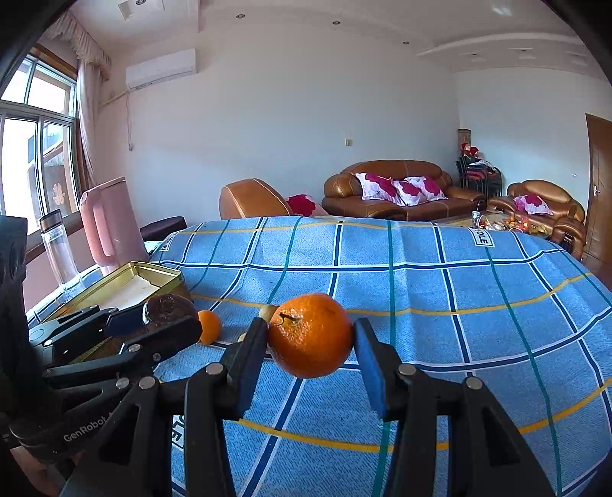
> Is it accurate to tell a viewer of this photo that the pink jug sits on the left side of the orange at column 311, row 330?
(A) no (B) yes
(B) yes
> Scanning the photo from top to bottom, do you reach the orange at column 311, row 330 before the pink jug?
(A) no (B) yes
(A) no
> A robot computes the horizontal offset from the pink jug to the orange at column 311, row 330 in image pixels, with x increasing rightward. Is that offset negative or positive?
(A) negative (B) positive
(B) positive
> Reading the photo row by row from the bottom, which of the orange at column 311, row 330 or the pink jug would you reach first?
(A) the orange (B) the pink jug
(A) the orange
